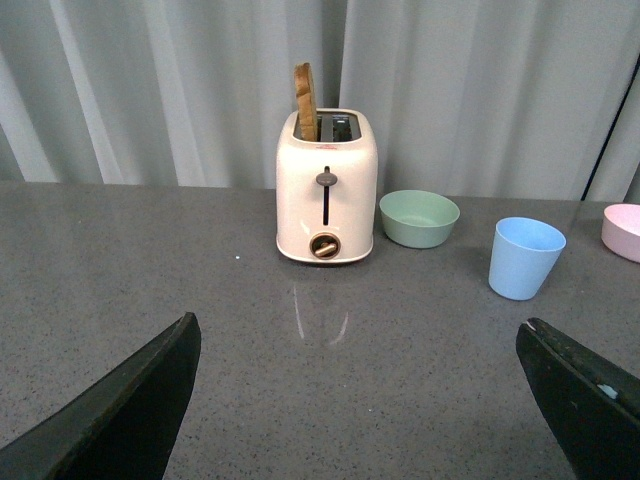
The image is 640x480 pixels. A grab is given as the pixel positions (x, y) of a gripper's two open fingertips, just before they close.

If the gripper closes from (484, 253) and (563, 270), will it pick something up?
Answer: Yes

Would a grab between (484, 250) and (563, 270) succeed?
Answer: Yes

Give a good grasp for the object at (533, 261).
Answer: [[486, 243], [563, 264]]

